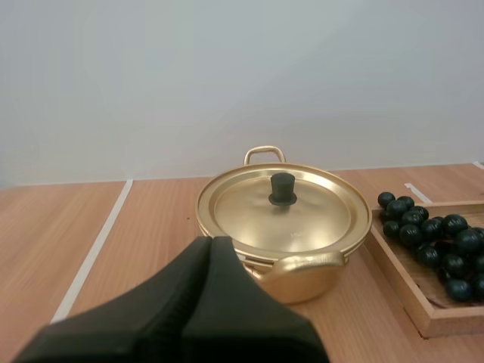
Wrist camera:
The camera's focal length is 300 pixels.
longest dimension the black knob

3.2 cm

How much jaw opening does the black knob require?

2.1 cm

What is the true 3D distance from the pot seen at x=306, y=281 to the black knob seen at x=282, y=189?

8.4 cm

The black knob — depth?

27.7 cm

